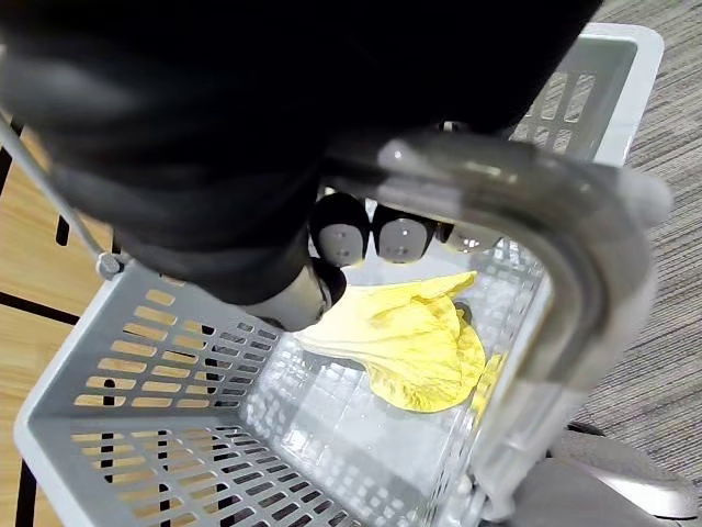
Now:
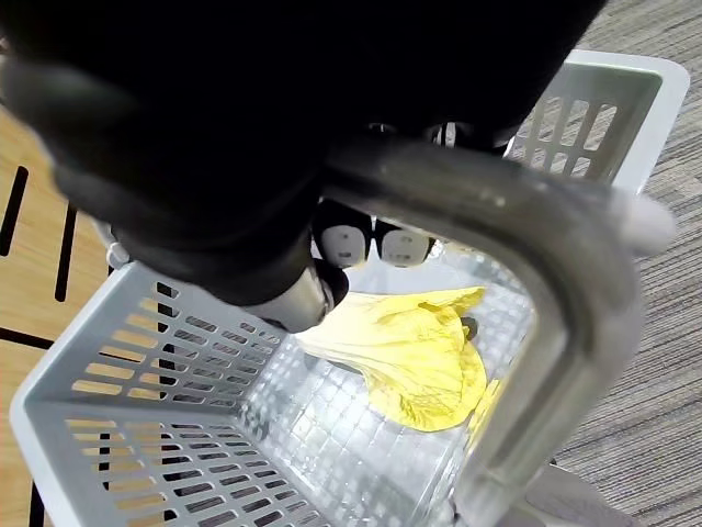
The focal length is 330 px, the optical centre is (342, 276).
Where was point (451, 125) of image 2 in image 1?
hidden
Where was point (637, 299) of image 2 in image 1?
on the gripper
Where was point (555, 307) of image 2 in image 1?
on the gripper
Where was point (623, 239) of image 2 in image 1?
on the gripper
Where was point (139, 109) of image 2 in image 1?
on the gripper
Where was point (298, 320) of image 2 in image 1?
on the gripper
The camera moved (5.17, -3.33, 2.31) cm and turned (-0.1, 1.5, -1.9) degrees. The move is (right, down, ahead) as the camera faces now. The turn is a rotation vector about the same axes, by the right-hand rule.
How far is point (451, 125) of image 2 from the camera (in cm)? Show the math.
In image 1: hidden, so can't triangulate
Depth ≈ 13.1 cm
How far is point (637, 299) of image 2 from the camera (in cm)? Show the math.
In image 1: it moves with the camera, so can't triangulate
Depth ≈ 5.0 cm
